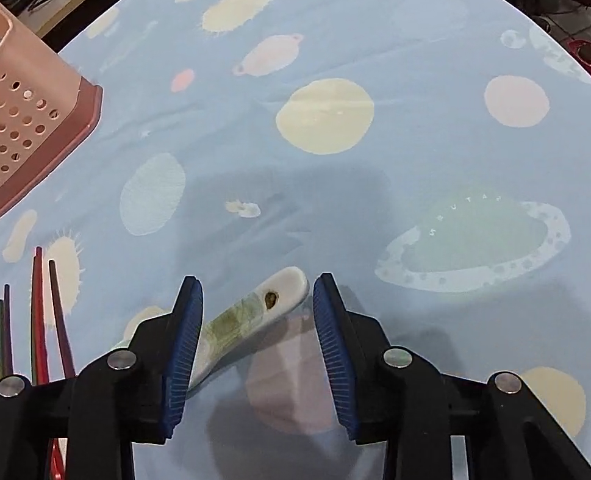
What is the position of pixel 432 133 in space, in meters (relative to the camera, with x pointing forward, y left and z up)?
(0.148, -0.059, 0.043)

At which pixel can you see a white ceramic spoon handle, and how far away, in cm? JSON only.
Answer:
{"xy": [255, 310], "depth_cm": 14.4}

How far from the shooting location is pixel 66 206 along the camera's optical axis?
0.235 meters

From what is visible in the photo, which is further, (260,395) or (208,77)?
(208,77)

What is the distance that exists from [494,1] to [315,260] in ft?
0.570

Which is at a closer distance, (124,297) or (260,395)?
(260,395)

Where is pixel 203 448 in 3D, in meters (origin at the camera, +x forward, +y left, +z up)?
(0.138, 0.036, -0.089)

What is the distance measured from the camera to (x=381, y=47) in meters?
0.175

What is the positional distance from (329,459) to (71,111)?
0.285 metres

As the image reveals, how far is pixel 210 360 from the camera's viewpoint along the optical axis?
0.473 feet

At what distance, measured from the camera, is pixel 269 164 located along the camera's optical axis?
174 mm

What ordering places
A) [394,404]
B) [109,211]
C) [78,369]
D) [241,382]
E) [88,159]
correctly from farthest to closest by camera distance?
[88,159] > [109,211] > [78,369] > [241,382] > [394,404]

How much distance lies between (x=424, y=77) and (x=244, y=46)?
0.120 m

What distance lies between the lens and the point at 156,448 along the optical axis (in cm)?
14.6

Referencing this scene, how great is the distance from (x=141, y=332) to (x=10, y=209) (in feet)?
1.002

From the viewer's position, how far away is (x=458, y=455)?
102 millimetres

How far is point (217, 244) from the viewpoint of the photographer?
6.67 inches

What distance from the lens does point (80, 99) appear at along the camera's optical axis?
0.251m
